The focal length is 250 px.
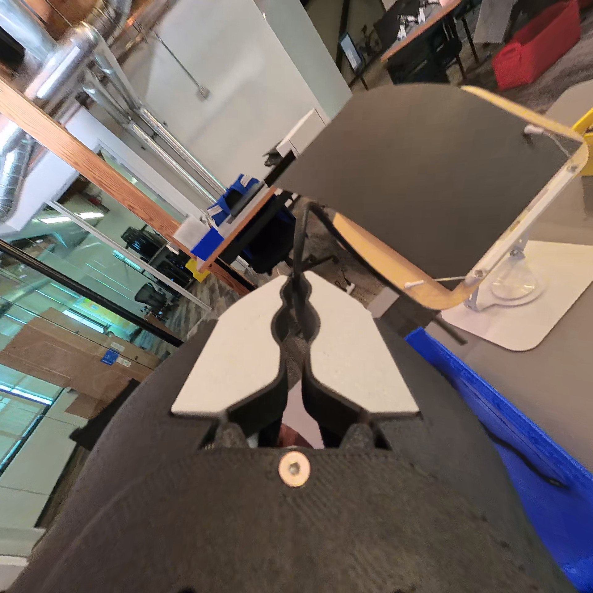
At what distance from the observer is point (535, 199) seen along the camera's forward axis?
350 millimetres

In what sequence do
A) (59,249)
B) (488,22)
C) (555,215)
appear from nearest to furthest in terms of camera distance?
(555,215)
(488,22)
(59,249)

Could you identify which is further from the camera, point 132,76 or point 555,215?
point 132,76

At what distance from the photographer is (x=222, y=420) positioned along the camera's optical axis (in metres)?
0.06

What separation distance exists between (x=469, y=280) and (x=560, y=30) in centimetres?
291.5

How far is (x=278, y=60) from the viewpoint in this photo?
3836 millimetres

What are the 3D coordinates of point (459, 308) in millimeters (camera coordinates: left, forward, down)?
(-337, 515, 25)

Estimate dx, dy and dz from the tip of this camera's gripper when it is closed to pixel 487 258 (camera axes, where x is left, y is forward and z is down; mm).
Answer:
(-261, 198, -41)

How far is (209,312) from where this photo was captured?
4.17 m

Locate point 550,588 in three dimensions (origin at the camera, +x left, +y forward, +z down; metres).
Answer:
(-0.039, 0.039, 0.045)

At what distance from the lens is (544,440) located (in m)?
0.27

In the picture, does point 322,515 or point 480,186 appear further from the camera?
point 480,186

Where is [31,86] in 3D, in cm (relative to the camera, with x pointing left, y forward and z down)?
(204.4, 192.0, -161.7)

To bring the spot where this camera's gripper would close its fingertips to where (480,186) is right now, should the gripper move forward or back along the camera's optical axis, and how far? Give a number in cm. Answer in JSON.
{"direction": "forward", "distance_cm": 23.0}

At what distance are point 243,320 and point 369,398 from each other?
51mm

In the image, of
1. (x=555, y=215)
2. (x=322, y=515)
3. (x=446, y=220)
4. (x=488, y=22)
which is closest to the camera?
(x=322, y=515)

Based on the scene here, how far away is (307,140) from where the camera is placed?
4.961 feet

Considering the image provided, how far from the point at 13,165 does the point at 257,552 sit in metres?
3.90

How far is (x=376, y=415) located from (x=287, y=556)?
1.32 inches

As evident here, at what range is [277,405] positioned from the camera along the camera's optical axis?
7.2 cm

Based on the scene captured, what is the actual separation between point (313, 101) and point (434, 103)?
479.6 centimetres

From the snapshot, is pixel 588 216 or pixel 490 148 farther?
pixel 588 216

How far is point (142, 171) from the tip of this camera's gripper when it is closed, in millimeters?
4001

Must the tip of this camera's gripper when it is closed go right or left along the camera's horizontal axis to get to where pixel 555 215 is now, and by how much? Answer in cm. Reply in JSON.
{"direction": "right", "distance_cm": 51.9}

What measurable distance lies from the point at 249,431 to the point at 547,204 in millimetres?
468

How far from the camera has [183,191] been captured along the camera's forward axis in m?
3.91

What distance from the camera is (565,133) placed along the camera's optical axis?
366 millimetres
